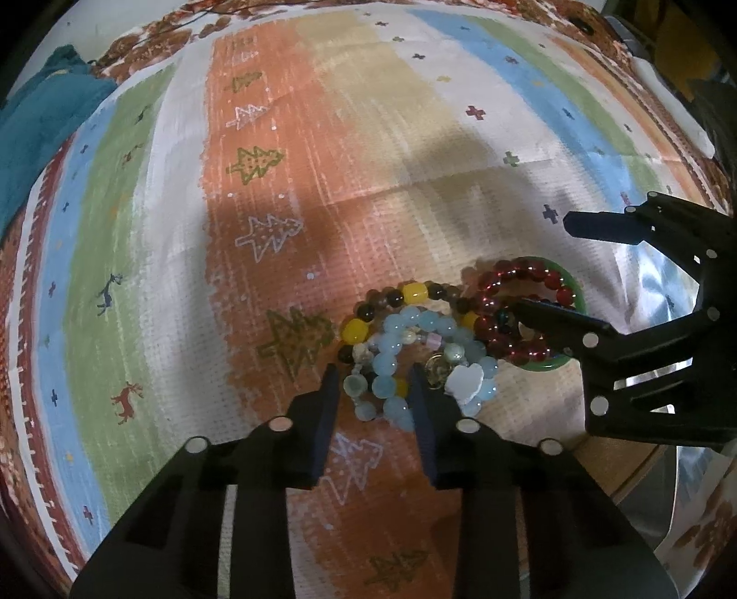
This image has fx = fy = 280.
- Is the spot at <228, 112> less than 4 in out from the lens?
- no
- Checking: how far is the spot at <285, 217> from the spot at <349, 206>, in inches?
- 1.6 in
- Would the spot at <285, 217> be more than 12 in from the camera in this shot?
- no
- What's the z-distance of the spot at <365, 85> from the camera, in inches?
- 7.9 in
